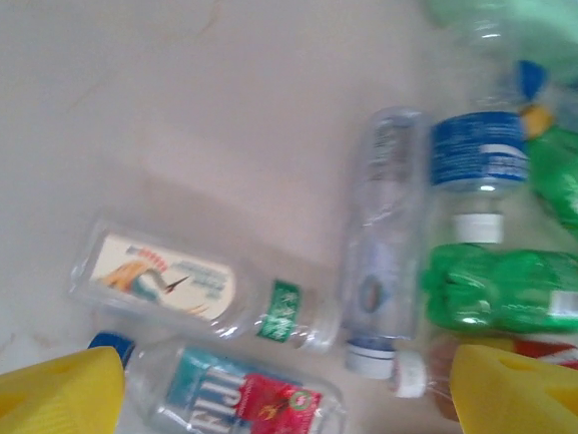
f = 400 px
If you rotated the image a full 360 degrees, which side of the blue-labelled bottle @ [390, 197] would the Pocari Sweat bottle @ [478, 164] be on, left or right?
Right

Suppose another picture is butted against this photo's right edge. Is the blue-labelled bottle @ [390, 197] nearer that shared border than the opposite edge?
Yes

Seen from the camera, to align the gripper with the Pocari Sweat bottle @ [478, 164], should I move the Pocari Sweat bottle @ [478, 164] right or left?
Left

